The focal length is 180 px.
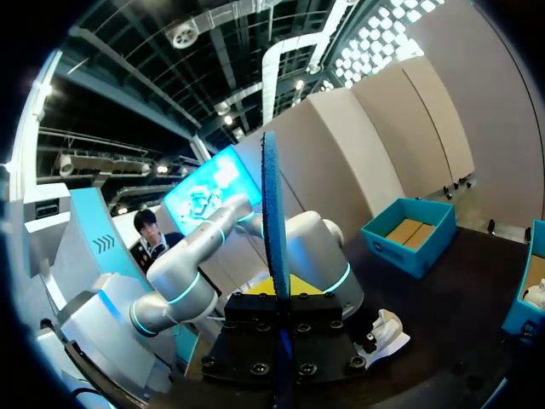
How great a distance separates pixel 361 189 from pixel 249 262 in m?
1.649

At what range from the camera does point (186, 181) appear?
168.4 cm

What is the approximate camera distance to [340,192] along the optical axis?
6.131ft

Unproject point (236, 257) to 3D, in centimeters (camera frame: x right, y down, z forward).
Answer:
(-63.0, 63.0, 223.8)

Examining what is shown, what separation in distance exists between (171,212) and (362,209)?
2136mm

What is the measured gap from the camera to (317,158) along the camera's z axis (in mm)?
1802

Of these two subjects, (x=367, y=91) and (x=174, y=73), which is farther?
(x=174, y=73)

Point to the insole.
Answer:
(271, 213)

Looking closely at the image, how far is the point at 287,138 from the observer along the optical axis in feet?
5.976

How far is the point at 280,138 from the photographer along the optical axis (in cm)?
184.6

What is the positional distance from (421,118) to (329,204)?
63.33 inches

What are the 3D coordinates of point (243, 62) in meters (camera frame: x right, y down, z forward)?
(-1.253, -4.470, 3.990)

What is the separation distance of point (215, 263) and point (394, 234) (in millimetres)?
2084

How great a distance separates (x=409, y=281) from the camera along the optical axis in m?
0.514

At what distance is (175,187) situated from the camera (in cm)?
169.7

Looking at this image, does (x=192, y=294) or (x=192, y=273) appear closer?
(x=192, y=294)

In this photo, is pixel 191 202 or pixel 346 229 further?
pixel 346 229

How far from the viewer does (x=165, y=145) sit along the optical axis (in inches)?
208.43
